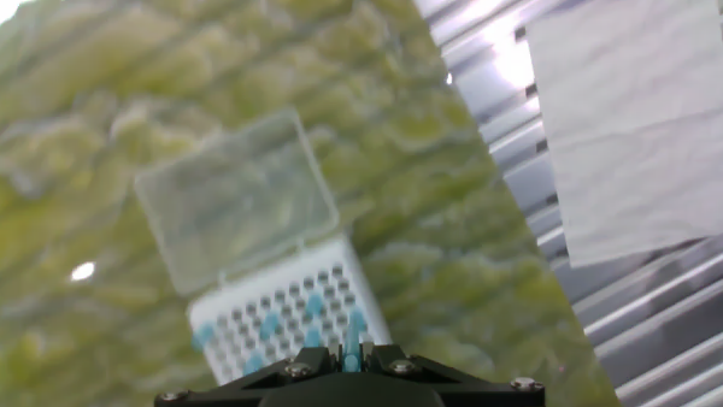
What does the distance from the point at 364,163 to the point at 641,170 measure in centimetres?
19.3

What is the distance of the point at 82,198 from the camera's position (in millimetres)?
366

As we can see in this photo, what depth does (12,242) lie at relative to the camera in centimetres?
36.8

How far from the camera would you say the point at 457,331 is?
1.276ft

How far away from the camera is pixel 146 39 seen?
35.5cm

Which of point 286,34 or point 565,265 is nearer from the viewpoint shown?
point 286,34

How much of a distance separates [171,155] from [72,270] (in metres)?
0.104

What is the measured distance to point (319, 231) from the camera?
1.232 ft

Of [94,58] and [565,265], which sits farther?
[565,265]

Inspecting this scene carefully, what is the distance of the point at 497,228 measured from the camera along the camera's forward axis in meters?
0.381

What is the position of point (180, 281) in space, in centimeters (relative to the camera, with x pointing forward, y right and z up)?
(37.6, -12.5, -5.4)

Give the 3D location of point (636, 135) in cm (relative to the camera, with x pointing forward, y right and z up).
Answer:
(37.7, 19.0, 4.7)

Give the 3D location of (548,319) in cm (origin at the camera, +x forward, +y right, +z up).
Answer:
(39.1, 13.4, -8.3)

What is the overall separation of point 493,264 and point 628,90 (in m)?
0.150

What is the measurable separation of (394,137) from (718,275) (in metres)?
0.255

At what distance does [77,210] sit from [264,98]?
0.481ft

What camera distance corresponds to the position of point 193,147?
14.36 inches

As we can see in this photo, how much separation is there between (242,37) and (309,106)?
0.061m

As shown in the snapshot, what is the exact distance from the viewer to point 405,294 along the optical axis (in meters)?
0.384

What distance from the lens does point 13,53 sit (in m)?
0.353
